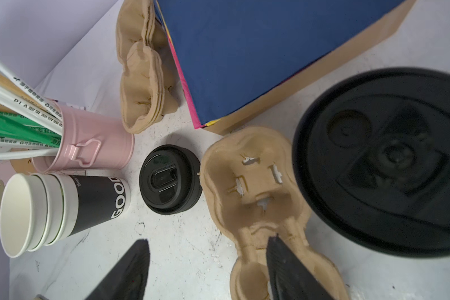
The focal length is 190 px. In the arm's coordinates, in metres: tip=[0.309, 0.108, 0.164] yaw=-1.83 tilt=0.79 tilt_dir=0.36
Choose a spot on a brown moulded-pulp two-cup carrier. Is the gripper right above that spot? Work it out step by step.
Brown moulded-pulp two-cup carrier: at (258, 208)
Spot straight below the gripper: (268, 207)
Offset right in the image ≈ -0.013 m
Offset up in the image ≈ -0.003 m
Image right, in the arm's axes = (cos(yaw), sin(yaw)) = (cos(-1.83), sin(-1.83)) = (-0.256, -0.967)
Image up, in the arm's axes = (-sin(yaw), cos(yaw)) = (0.967, -0.256)
Move = offset right · image right + offset up · image up = -0.013 · (-0.256, -0.967) + (-0.003) · (0.967, -0.256) = (0.000, 0.013) m
Goal = tip + move = (0.309, 0.108) + (0.000, 0.013) = (0.309, 0.121) m
Length of the move = √(0.000² + 0.013²) = 0.013 m
Lined up (within 0.02 m)? 0.013 < 0.02, so yes
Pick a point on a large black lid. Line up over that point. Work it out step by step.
Large black lid: at (386, 152)
Spot straight below the gripper: (268, 207)
Offset right in the image ≈ 0.078 m
Offset up in the image ≈ 0.045 m
Image right, in the arm's axes = (cos(yaw), sin(yaw)) = (cos(-1.83), sin(-1.83)) = (-0.256, -0.967)
Image up, in the arm's axes = (-sin(yaw), cos(yaw)) = (0.967, -0.256)
Move = offset right · image right + offset up · image up = 0.078 · (-0.256, -0.967) + 0.045 · (0.967, -0.256) = (0.024, -0.087) m
Goal = tip + move = (0.309, 0.108) + (0.024, -0.087) = (0.333, 0.021) m
Length of the move = √(0.024² + (-0.087)²) = 0.090 m
Lined up before moving (within 0.02 m)? 0.090 ≥ 0.02, so no
